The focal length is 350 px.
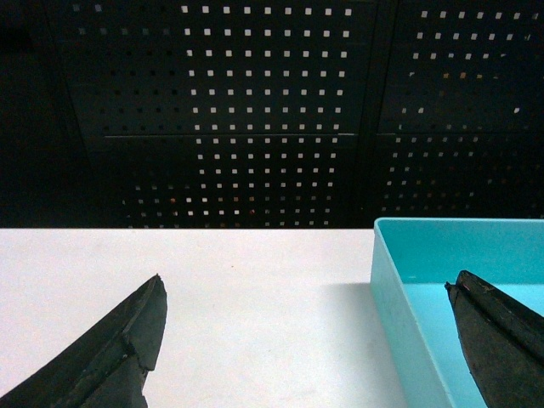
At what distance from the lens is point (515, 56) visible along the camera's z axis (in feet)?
2.287

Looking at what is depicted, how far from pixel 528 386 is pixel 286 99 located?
0.681 metres

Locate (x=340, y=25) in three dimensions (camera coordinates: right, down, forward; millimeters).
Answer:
(111, -346, 635)

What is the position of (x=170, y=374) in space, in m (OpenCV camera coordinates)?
(-0.110, 0.163, 0.345)

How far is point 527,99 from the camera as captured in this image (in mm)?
747

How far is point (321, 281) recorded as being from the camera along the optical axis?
458 millimetres

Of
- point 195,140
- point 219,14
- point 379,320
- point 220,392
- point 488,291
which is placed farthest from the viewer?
point 195,140

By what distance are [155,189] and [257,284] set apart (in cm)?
43.9

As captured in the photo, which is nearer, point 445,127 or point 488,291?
point 488,291

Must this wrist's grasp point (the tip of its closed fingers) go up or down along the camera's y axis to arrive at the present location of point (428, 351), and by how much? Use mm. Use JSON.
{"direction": "down", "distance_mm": 79}

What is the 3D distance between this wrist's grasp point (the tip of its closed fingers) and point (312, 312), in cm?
33.3

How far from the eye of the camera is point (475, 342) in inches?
3.57

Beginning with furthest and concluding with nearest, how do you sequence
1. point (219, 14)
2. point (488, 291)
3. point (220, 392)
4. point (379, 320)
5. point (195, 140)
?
point (195, 140) > point (219, 14) > point (379, 320) > point (220, 392) > point (488, 291)

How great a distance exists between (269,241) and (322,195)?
0.327 meters

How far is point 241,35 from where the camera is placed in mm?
630

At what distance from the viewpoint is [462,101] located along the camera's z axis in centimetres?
73.7

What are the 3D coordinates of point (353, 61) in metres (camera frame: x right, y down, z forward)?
(0.142, -0.294, 0.671)

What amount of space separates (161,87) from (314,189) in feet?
1.284

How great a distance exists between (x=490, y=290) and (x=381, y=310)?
328mm

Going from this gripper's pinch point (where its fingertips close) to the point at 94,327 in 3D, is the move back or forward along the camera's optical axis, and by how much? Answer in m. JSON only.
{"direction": "back", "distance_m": 0.023}

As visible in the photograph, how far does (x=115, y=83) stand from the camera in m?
0.661

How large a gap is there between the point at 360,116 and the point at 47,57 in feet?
2.010

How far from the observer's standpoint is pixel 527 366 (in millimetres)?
74

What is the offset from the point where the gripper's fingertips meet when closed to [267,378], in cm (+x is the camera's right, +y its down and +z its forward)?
(-2.2, 14.5, 24.5)

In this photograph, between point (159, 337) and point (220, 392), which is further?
point (220, 392)

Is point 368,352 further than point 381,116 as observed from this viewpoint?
No

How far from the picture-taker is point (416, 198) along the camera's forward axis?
0.852m
